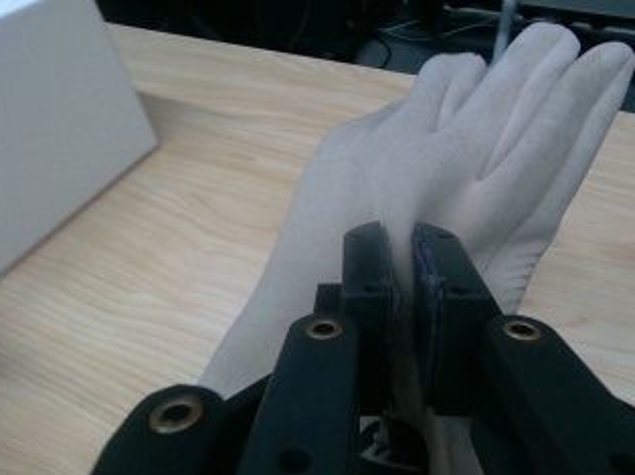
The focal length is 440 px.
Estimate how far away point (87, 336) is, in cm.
28.0
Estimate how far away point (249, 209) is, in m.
0.350
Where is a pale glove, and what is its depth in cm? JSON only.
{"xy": [466, 160], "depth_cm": 12.4}
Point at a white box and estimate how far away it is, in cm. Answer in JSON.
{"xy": [39, 132], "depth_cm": 30.8}
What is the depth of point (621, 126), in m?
0.397
